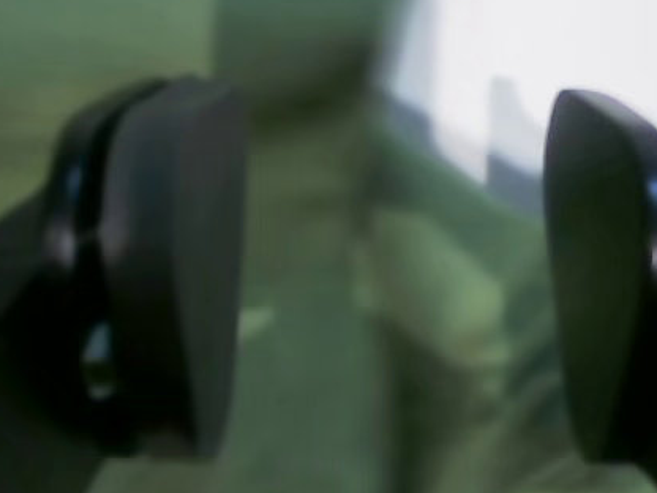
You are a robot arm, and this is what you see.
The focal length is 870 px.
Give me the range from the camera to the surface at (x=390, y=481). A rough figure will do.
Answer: 185 mm
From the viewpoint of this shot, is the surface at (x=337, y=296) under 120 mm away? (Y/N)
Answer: N
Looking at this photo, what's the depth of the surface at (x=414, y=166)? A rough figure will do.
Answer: 165 mm
